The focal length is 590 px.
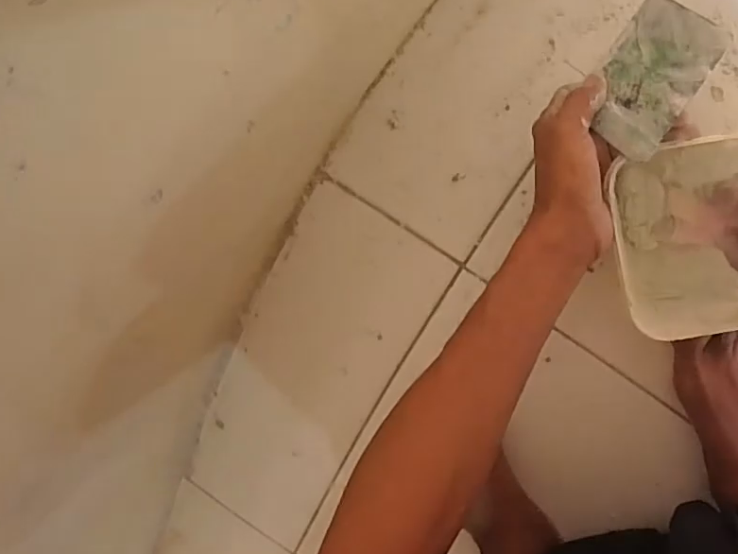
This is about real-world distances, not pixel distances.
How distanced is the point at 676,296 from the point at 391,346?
0.837ft

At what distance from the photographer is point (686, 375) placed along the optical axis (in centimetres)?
41.2

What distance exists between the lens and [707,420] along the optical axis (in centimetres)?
39.8

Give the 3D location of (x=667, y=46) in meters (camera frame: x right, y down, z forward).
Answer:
(0.175, -0.156, 0.318)

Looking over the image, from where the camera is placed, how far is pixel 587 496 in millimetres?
488

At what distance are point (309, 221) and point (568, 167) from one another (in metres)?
0.265

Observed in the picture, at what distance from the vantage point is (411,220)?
50.2 centimetres

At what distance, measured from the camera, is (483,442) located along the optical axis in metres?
0.301

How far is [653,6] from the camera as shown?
329 mm

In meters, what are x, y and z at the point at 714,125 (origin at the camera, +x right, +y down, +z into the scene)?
(0.261, -0.134, 0.396)

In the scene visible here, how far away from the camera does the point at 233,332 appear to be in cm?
58.8

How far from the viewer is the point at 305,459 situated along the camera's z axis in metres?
0.596

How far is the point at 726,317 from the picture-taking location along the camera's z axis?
36.2 cm

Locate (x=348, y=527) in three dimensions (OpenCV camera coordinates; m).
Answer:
(-0.015, 0.125, 0.280)

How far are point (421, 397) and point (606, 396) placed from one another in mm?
253
